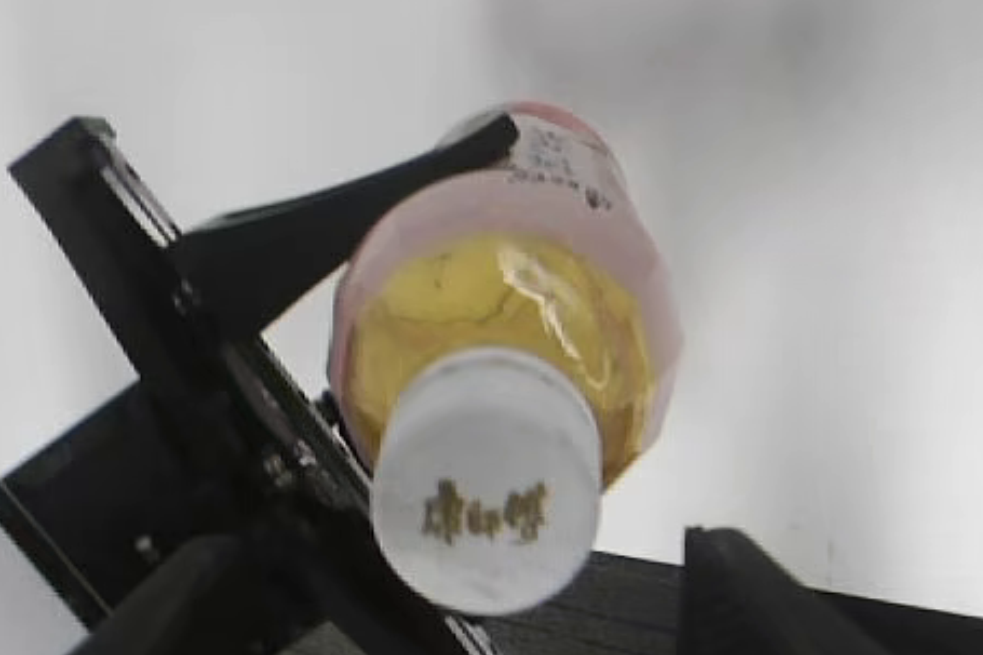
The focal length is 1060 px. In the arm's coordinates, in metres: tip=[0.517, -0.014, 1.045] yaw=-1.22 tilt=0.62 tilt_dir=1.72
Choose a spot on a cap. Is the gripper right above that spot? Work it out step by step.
Cap: pixel (489, 483)
Spot straight below the gripper: (510, 574)
Error right in the image ≈ -0.003 m
Error up in the image ≈ 0.011 m
Image right, in the arm's axes = (cos(yaw), sin(yaw)) = (cos(-1.22), sin(-1.22)) = (0.344, -0.939)
Image up, in the arm's axes = (-sin(yaw), cos(yaw)) = (0.939, 0.344)
Move = error right × image right + error up × image up = -0.003 × (0.344, -0.939) + 0.011 × (0.939, 0.344) = (0.009, 0.007) m
New position = tip + move = (0.517, -0.014) + (0.009, 0.007) = (0.526, -0.007) m
Length of the move = √(0.009² + 0.007²) = 0.011 m
Lined up (within 0.02 m)? 0.011 < 0.02, so yes
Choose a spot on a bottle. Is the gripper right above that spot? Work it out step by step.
Bottle: pixel (515, 329)
Spot straight below the gripper: (510, 574)
Error right in the image ≈ -0.015 m
Error up in the image ≈ 0.024 m
Image right, in the arm's axes = (cos(yaw), sin(yaw)) = (cos(-1.22), sin(-1.22)) = (0.344, -0.939)
Image up, in the arm's axes = (-sin(yaw), cos(yaw)) = (0.939, 0.344)
Move = error right × image right + error up × image up = -0.015 × (0.344, -0.939) + 0.024 × (0.939, 0.344) = (0.017, 0.022) m
New position = tip + move = (0.517, -0.014) + (0.017, 0.022) = (0.534, 0.008) m
Length of the move = √(0.017² + 0.022²) = 0.028 m
Lined up (within 0.02 m)? 0.028 ≥ 0.02, so no
